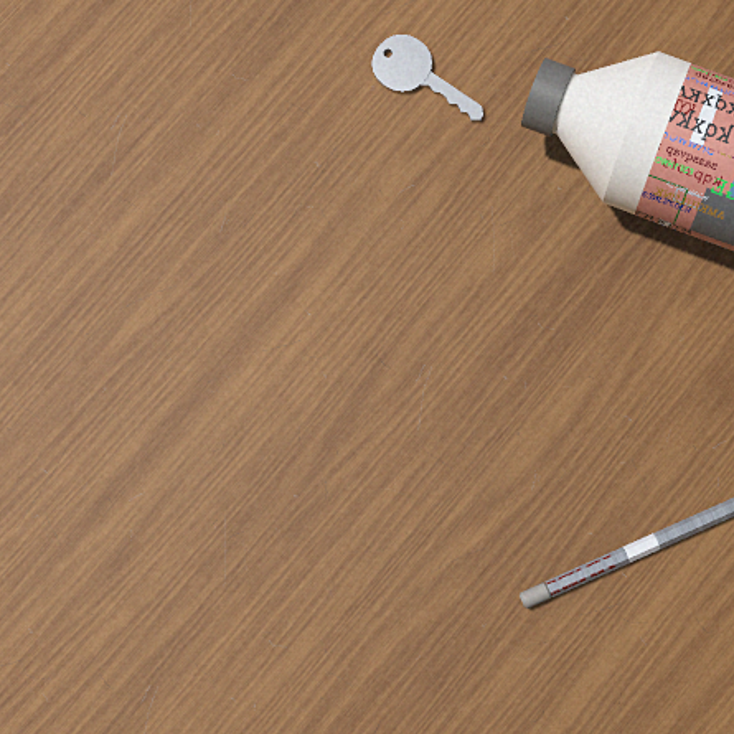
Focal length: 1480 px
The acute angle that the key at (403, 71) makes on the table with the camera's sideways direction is 27 deg.
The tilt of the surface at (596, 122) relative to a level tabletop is 44 deg.
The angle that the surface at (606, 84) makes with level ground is 39 deg.
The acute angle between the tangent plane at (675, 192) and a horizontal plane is 53 deg.
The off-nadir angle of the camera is 11 deg.
